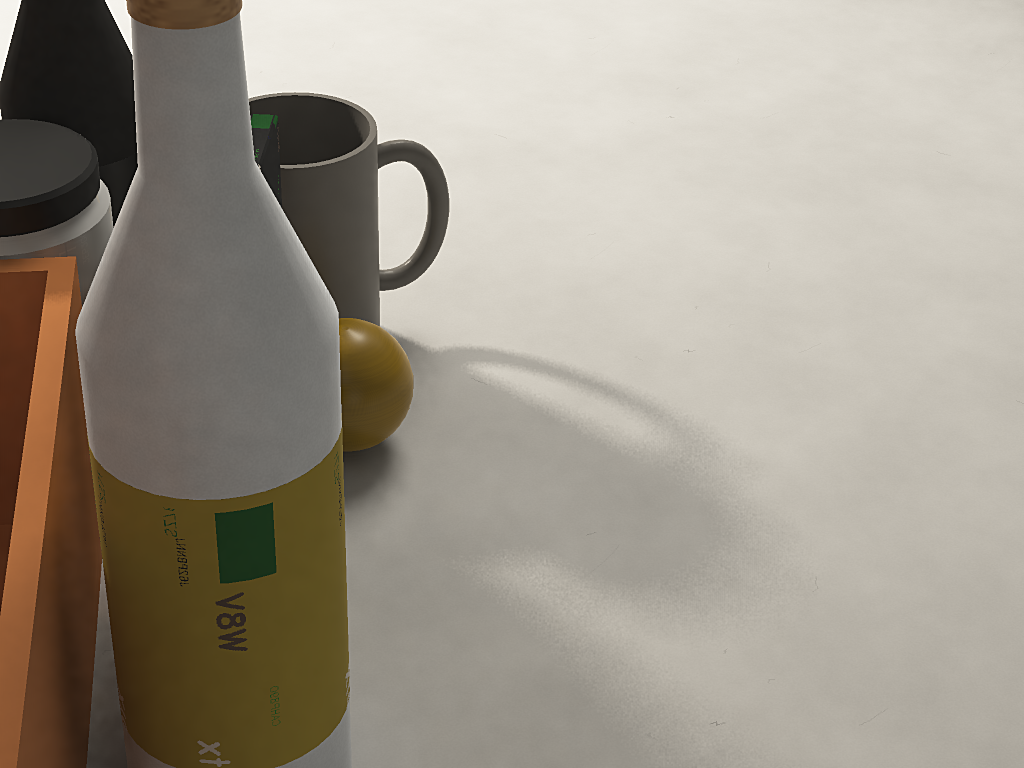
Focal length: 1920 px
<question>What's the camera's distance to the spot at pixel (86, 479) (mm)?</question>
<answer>714</answer>
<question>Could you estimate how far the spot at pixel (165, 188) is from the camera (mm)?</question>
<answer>517</answer>
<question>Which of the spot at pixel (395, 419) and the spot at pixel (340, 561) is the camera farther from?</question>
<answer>spot at pixel (395, 419)</answer>
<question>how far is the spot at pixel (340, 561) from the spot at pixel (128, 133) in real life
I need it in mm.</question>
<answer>271</answer>
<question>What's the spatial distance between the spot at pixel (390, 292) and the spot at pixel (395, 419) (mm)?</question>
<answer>143</answer>
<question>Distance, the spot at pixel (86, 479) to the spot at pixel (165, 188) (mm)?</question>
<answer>225</answer>
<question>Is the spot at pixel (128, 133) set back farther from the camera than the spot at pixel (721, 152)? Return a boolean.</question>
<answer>false</answer>
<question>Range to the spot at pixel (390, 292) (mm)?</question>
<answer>932</answer>
